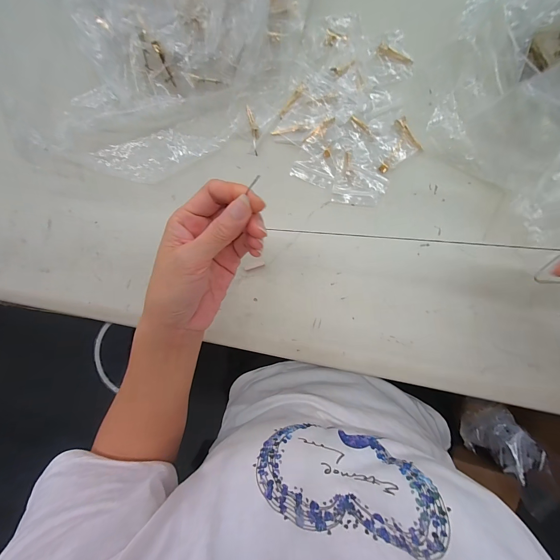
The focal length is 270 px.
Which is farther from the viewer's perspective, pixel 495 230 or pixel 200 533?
pixel 495 230

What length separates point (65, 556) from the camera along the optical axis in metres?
0.16

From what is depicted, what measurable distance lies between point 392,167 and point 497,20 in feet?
0.48

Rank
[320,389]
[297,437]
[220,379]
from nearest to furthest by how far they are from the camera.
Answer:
[297,437] < [320,389] < [220,379]

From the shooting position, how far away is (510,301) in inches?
10.94

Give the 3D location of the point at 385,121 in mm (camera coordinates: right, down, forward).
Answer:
(117, -176, 295)

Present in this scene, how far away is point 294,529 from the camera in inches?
6.98

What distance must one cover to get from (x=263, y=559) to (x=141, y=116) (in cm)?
43.8

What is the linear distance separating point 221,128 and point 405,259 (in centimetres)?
26.2

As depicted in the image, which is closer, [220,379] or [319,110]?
[319,110]

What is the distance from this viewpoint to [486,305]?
28.1 centimetres

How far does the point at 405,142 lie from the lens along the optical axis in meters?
0.30

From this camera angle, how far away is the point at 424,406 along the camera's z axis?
1.305 ft

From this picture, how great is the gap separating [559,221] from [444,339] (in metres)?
0.14

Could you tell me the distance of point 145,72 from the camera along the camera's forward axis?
321 mm

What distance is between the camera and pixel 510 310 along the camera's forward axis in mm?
279

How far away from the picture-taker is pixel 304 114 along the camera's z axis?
0.987 feet

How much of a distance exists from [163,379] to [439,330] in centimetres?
28.4

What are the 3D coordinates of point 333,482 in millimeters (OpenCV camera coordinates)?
(43, 165, 216)

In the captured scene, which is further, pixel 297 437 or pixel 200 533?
pixel 297 437

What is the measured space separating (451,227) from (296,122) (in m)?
0.21

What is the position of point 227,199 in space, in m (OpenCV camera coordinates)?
(-0.040, -0.061, 0.201)

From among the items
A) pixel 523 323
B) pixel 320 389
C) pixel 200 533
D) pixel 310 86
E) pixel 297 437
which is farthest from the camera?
pixel 320 389
